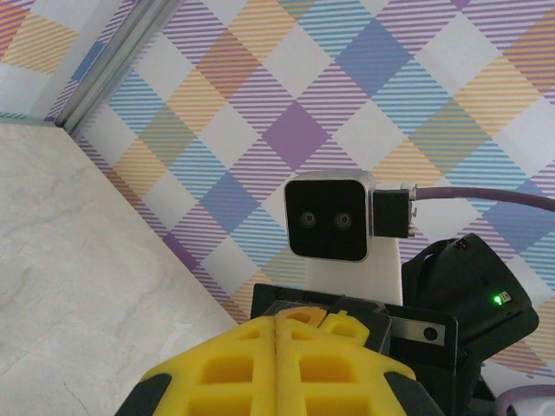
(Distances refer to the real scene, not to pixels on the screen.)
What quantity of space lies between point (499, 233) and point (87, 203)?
2.193ft

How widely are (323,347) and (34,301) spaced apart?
40.4 centimetres

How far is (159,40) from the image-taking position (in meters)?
0.620

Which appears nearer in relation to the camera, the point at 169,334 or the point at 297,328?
the point at 297,328

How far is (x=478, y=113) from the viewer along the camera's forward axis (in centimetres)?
52.9

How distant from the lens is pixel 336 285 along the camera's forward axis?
182 mm

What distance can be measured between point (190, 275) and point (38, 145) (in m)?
0.327

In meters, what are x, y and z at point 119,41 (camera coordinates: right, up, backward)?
(-0.275, 0.302, -0.605)

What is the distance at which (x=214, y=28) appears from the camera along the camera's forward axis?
1.953 ft

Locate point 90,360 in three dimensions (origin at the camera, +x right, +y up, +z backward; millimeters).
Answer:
(-198, -164, -367)

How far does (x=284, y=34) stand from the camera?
572 mm

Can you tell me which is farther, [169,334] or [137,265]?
[137,265]

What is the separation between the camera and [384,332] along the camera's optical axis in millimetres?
131

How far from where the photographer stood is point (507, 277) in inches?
7.96

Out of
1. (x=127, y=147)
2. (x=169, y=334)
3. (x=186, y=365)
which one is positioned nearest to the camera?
(x=186, y=365)

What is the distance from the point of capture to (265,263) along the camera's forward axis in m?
0.649

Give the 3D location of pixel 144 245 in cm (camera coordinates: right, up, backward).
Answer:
(-21.4, -6.1, -56.7)

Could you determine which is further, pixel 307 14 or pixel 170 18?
pixel 170 18

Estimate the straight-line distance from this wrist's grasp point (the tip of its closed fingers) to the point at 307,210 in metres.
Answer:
0.087

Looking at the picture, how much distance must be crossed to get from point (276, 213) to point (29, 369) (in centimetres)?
41.6

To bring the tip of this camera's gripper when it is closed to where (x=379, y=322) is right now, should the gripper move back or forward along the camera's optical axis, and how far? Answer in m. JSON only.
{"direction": "forward", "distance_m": 0.044}

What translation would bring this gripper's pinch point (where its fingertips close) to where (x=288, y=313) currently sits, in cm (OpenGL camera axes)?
(0.6, -1.0, -5.4)

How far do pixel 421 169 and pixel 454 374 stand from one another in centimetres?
46.8

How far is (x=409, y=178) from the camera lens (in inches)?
22.39

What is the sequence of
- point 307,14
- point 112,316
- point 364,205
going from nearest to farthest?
point 364,205
point 112,316
point 307,14

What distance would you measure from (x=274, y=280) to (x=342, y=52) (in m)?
0.420

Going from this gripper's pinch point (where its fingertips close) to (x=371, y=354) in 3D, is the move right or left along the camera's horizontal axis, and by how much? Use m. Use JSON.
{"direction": "right", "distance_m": 0.019}
